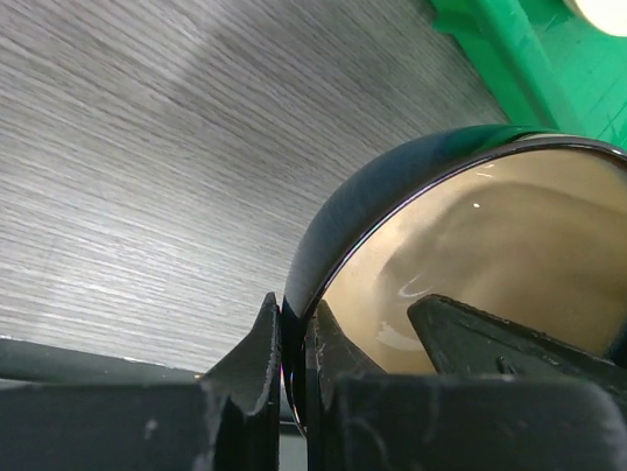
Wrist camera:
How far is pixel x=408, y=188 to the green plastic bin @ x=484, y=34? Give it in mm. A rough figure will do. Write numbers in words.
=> one hundred seven millimetres
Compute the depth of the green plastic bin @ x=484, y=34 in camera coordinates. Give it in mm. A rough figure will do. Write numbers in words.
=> one hundred seventy-four millimetres
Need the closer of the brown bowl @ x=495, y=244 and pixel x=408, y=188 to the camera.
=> pixel x=408, y=188
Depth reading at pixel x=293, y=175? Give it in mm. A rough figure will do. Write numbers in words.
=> two hundred twenty-eight millimetres
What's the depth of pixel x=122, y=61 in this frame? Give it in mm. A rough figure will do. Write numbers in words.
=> one hundred seventy-one millimetres
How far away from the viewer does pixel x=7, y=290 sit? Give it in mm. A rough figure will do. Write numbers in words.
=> one hundred ninety-one millimetres
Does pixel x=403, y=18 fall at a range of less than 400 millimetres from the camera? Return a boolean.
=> true
